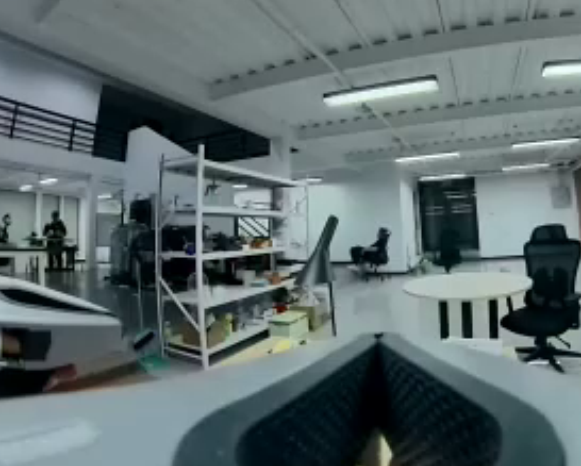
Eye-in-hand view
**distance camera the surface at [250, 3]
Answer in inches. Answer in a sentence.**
The depth of the surface at [250, 3] is 77.1 inches.

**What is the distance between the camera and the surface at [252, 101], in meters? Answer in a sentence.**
The z-distance from the camera to the surface at [252, 101] is 3.697 meters.

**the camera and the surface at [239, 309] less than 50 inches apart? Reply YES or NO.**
NO

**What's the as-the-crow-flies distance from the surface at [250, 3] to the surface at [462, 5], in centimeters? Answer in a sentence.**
Going straight from the surface at [250, 3] to the surface at [462, 5] covers 153.1 centimeters.

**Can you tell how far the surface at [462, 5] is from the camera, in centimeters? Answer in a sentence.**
Seen from the camera, the surface at [462, 5] lies at a depth of 167.6 centimeters.

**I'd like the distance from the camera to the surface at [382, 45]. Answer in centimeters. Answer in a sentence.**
In camera coordinates, the surface at [382, 45] has a depth of 228.8 centimeters.

